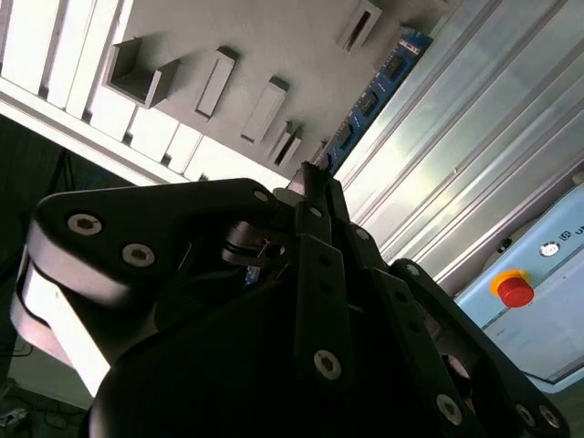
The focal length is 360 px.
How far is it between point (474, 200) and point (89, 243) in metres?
0.358

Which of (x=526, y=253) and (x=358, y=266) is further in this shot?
(x=526, y=253)

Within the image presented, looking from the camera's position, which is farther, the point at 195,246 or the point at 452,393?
the point at 195,246

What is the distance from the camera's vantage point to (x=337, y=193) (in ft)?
0.504

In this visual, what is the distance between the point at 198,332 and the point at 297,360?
0.020 meters

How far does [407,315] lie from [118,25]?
315 millimetres

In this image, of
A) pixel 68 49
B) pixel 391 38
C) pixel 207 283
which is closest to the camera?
pixel 207 283

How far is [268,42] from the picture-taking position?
11.13 inches

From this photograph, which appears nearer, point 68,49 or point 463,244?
point 68,49

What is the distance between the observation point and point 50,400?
6.707 ft

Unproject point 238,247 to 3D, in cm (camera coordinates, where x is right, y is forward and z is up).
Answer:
(-1.6, 11.3, -1.0)

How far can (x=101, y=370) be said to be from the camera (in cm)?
6.6

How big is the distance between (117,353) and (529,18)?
1.116 feet

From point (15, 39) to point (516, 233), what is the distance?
48.2 cm

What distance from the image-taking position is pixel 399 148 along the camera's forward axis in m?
0.329

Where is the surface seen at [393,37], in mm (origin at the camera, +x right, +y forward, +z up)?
(78, 272, 135)

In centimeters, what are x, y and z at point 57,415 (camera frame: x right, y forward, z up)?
(-138.2, 211.9, -118.4)

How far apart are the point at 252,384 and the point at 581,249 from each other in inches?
15.31

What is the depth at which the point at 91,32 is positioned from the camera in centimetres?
29.2

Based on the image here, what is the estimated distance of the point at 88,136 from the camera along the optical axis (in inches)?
13.43

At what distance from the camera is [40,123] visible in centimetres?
33.5

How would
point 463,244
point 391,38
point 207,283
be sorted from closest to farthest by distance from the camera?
point 207,283 < point 391,38 < point 463,244

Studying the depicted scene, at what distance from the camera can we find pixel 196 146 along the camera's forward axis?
1.120ft
